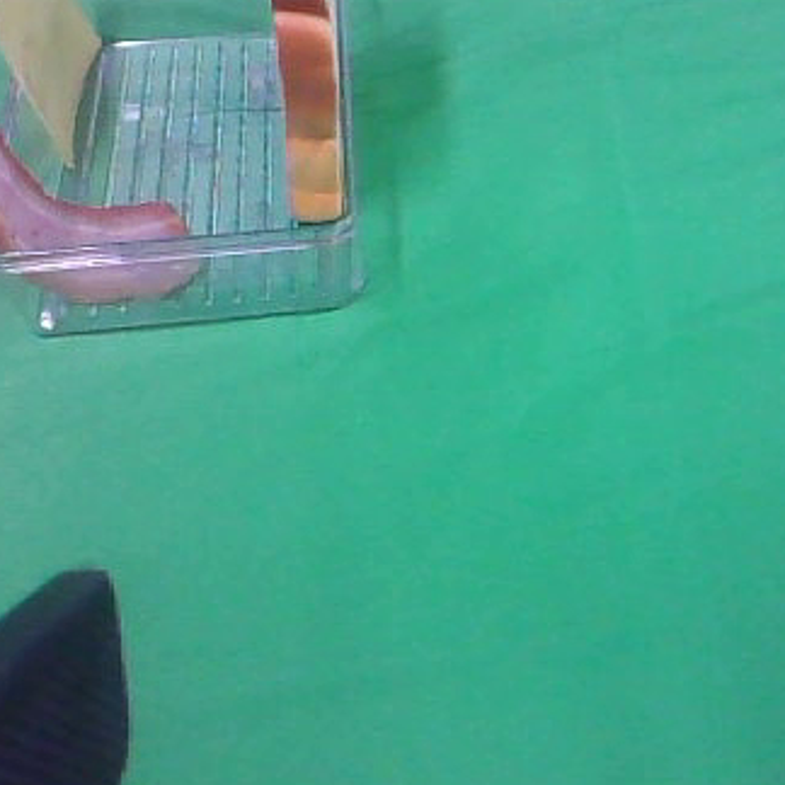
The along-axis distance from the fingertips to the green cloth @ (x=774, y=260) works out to 0.345 meters.
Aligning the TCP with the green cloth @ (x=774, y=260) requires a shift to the right.
